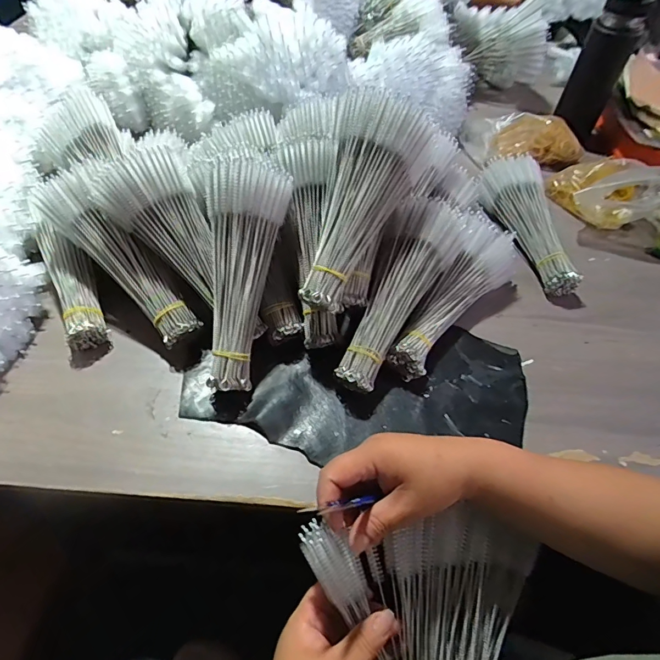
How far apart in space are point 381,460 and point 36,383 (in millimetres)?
391

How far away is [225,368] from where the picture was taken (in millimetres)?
452

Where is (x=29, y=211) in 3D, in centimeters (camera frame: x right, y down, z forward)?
(-38.3, -15.1, 55.8)

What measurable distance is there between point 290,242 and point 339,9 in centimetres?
46.9

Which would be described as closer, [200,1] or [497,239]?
[497,239]

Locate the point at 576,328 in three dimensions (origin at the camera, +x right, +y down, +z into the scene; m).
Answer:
(0.316, -0.002, 0.561)

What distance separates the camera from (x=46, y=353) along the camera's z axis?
1.652ft

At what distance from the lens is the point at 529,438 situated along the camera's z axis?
465 mm

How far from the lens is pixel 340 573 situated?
1.076ft

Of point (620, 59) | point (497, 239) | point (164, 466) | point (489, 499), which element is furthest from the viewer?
point (620, 59)

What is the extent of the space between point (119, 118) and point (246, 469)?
2.201 feet

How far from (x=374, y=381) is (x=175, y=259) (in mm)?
255

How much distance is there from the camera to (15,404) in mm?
465

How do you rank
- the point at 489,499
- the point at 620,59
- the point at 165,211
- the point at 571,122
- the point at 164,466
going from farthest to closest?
1. the point at 571,122
2. the point at 620,59
3. the point at 165,211
4. the point at 164,466
5. the point at 489,499

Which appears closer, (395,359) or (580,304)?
(395,359)

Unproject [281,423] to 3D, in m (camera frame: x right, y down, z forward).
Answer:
(-0.050, 0.098, 0.461)

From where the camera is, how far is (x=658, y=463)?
450 mm

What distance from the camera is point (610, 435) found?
0.472 meters

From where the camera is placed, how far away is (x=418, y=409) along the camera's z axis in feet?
1.563

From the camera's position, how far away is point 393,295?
0.484m

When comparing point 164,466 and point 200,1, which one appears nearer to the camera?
point 164,466

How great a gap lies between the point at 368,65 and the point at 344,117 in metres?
0.274

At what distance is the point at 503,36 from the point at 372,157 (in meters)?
0.575
